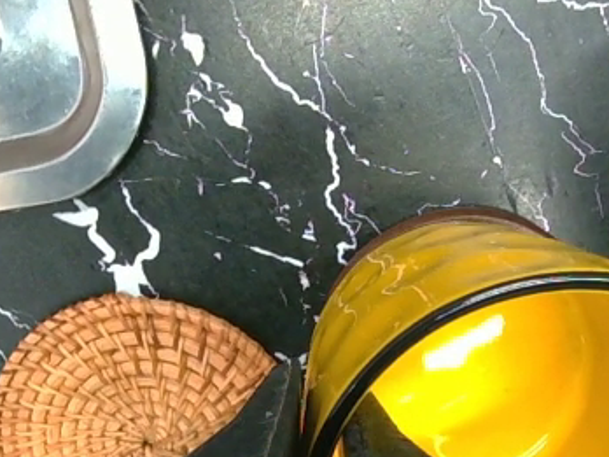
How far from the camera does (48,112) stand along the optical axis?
0.207m

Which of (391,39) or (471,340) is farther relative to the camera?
(391,39)

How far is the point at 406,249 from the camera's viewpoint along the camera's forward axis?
0.505 ft

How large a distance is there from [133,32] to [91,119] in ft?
0.090

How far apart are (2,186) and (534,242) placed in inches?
5.94

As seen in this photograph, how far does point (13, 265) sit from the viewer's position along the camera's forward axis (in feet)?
0.719

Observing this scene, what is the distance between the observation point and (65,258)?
218 millimetres

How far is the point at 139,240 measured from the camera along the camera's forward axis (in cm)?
21.7

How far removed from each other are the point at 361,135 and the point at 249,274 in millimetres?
55

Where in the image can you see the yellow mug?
(569, 401)

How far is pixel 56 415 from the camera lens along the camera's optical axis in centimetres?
22.4

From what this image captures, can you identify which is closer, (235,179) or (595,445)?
(595,445)

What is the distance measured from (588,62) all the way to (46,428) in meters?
0.205

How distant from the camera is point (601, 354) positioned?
0.159 meters

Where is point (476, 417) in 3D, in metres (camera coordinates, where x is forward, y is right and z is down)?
(0.173, 0.045, 0.049)

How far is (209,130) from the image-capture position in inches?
8.23

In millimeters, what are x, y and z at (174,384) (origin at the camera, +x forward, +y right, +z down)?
(221, -42, 51)
